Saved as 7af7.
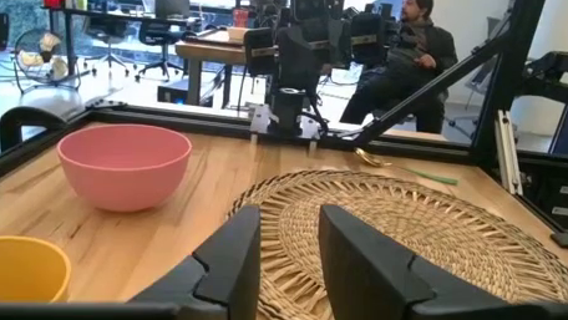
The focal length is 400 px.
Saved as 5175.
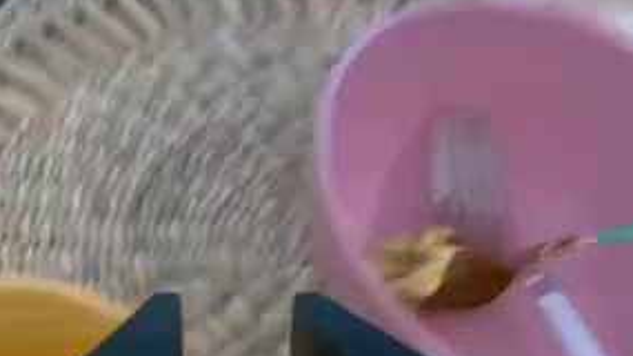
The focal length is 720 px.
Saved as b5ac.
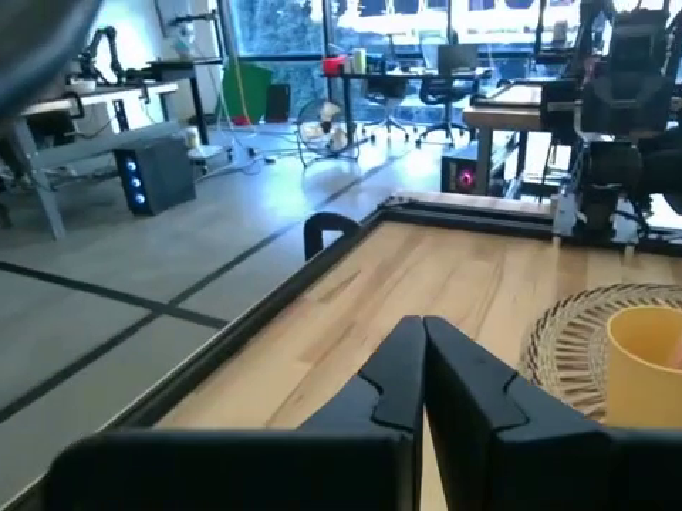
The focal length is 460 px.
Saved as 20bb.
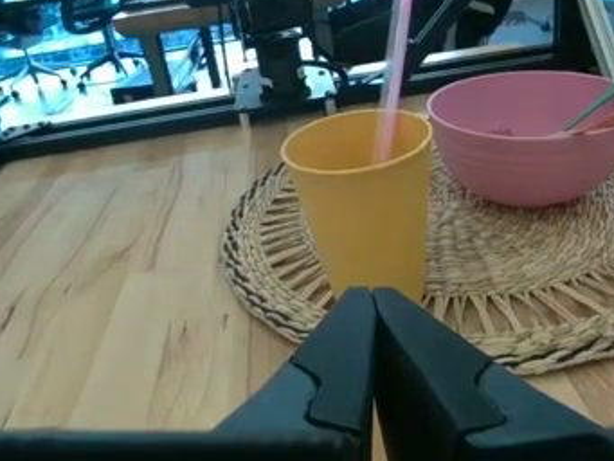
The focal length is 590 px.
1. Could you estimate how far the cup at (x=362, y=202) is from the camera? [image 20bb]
302 mm
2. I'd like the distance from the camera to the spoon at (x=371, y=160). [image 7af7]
730 mm
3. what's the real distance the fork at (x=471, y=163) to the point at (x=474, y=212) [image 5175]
20 mm
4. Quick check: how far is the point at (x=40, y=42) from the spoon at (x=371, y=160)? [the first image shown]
4824 mm
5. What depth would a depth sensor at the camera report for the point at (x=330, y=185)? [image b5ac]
4176 mm
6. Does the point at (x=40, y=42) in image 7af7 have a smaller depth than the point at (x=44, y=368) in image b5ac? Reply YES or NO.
NO
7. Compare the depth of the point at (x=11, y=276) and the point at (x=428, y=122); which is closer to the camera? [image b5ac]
the point at (x=11, y=276)
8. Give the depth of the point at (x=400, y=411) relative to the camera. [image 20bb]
82 mm
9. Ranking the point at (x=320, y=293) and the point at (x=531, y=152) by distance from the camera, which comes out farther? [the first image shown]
the point at (x=531, y=152)
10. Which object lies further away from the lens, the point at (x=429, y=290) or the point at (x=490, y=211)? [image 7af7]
the point at (x=490, y=211)
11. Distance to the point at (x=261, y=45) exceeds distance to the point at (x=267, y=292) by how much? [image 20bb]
297 mm
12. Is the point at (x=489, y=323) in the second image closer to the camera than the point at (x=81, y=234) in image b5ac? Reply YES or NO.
YES
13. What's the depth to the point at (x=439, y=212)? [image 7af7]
568 mm
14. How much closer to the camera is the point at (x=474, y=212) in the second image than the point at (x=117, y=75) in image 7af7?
4364 mm
